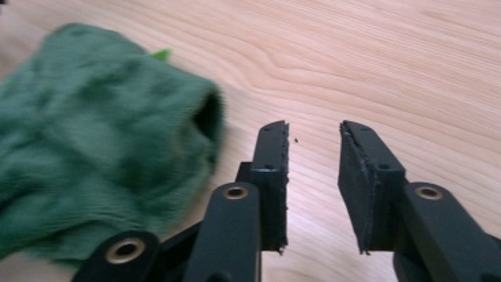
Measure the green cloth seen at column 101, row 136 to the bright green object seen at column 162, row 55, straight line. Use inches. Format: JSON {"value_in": 4.6}
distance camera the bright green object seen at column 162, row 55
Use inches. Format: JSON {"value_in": 9.8}
